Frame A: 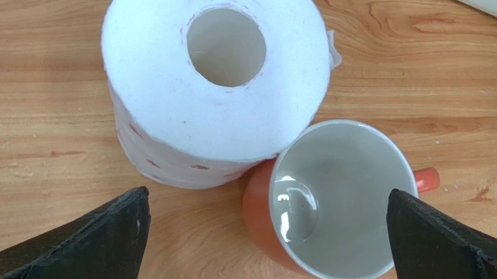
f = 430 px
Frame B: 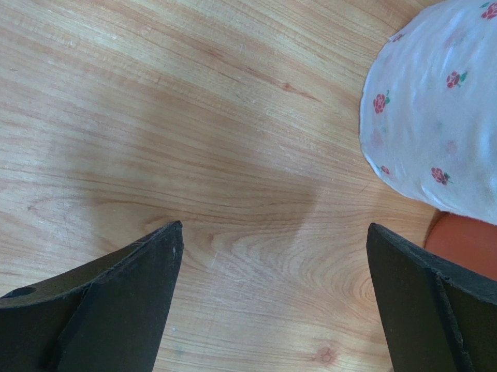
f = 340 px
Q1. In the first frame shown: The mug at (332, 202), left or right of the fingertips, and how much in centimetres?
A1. Right by 4.3 centimeters.

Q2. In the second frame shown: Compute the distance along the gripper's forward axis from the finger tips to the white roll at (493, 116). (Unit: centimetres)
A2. 0.7 centimeters.

